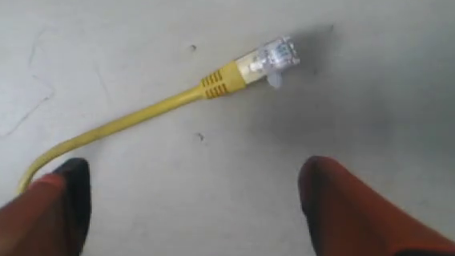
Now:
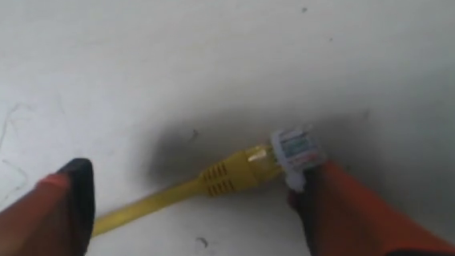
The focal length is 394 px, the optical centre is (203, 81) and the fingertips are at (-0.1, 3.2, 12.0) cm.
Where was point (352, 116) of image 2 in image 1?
[321, 29]
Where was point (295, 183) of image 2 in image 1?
[275, 81]
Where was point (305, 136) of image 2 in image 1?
[283, 45]
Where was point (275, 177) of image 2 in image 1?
[259, 79]
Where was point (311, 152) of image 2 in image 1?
[287, 57]
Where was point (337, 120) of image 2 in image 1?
[309, 32]
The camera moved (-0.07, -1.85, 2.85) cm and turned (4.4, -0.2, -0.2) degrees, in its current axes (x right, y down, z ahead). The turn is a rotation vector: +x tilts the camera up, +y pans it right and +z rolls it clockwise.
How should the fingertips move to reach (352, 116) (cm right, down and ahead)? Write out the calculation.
In image 1: (321, 29)
Lens distortion: small
Corrected for the turn = (321, 29) rotated by (-4.4, 0.2, 0.2) degrees = (322, 60)
Parallax in y = 60 - 116 = -56 px
Pixels from centre = 60 - 81 = -21 px
Depth = (focal length * move down - pixels from centre * move ahead) / parallax = (394 * (-1.85) - (-21) * 2.85) / (-56) = (-728.9 - (-59.85)) / (-56) = -669.05 / (-56) = 11.9 cm
Right of the camera = (x - centre x) * depth / focal length = (352 - 203) * 11.9 / 394 = 4.5 cm
Down from the camera = (y - centre y) * depth / focal length = (116 - 81) * 11.9 / 394 = 1.1 cm
Offset = (right, down, depth) - fingertips = (4.5, 1.1, 11.9) - (-0.1, 3.2, 12.0) = (4.6, -2.1, -0.1) cm
Between the fingers? no
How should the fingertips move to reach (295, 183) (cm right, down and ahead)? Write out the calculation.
In image 1: (275, 81)
Lens distortion: small
Corrected for the turn = (275, 81) rotated by (-4.4, 0.2, 0.2) degrees = (277, 112)
Parallax in y = 112 - 183 = -71 px
Pixels from centre = 112 - 81 = 31 px
Depth = (focal length * move down - pixels from centre * move ahead) / parallax = (394 * (-1.85) - 31 * 2.85) / (-71) = (-728.9 - 88.35) / (-71) = -817.25 / (-71) = 11.5 cm
Right of the camera = (x - centre x) * depth / focal length = (295 - 203) * 11.5 / 394 = 2.7 cm
Down from the camera = (y - centre y) * depth / focal length = (183 - 81) * 11.5 / 394 = 3.0 cm
Offset = (right, down, depth) - fingertips = (2.7, 3.0, 11.5) - (-0.1, 3.2, 12.0) = (2.8, -0.2, -0.5) cm
Between the fingers? maybe
